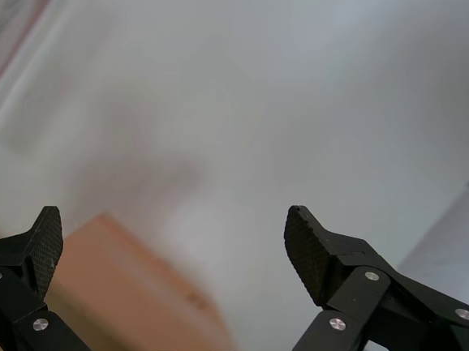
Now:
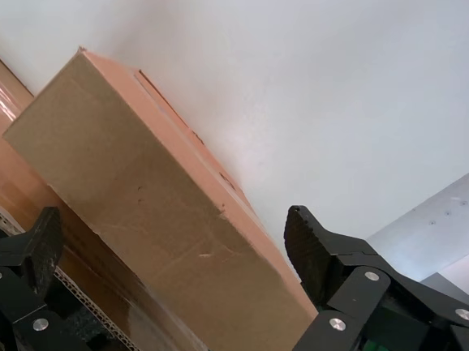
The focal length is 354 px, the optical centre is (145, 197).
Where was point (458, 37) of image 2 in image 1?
[342, 147]
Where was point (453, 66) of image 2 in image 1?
[348, 168]
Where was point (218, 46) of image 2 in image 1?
[154, 186]
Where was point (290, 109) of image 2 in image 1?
[228, 225]
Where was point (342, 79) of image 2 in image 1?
[264, 194]
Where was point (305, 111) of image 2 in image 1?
[241, 224]
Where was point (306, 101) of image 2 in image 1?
[239, 216]
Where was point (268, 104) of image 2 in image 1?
[208, 225]
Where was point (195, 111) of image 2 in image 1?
[147, 242]
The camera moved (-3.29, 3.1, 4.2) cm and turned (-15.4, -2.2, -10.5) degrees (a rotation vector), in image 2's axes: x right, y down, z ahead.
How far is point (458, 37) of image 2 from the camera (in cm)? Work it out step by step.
Same point in image 1: (342, 147)
Lens distortion: small
Without the rotation = (342, 147) rotated by (15.4, 2.2, 10.5) degrees = (389, 85)
Parallax in x = 389 - 458 = -69 px
Pixels from centre = 389 - 145 = 244 px
Depth = (focal length * move right - pixels from centre * move ahead) / parallax = (354 * (-3.29) - 244 * 4.2) / (-69) = (-1164.66 - 1024.8) / (-69) = -2189.46 / (-69) = 31.7 cm
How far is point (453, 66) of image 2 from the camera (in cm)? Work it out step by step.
Same point in image 1: (348, 168)
Lens distortion: small
Without the rotation = (348, 168) rotated by (15.4, 2.2, 10.5) degrees = (388, 109)
Parallax in x = 388 - 453 = -65 px
Pixels from centre = 388 - 145 = 243 px
Depth = (focal length * move right - pixels from centre * move ahead) / parallax = (354 * (-3.29) - 243 * 4.2) / (-65) = (-1164.66 - 1020.6) / (-65) = -2185.26 / (-65) = 33.6 cm
